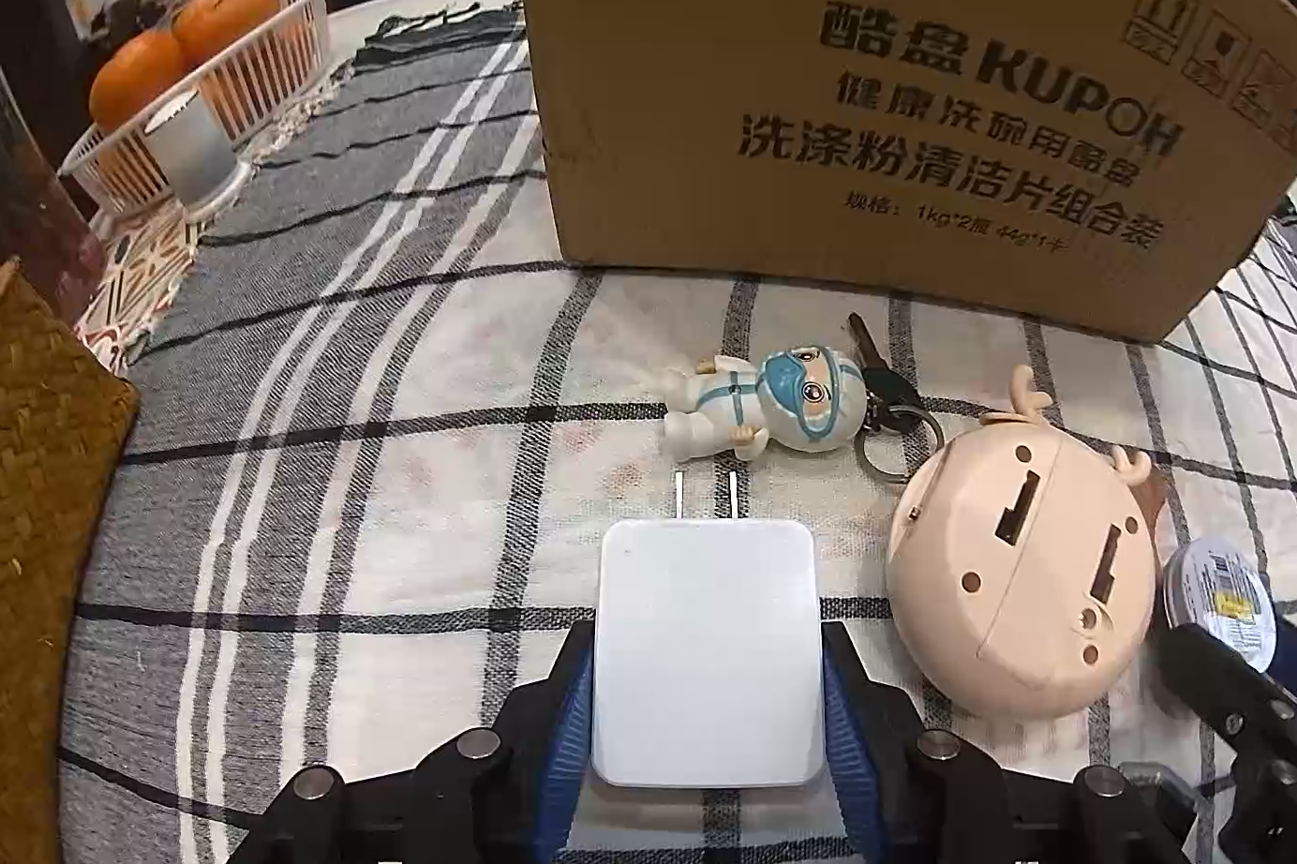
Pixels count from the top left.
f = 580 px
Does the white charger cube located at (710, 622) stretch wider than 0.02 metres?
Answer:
yep
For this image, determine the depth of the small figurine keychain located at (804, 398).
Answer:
0.130 metres
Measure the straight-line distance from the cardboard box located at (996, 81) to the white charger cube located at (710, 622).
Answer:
0.135 metres
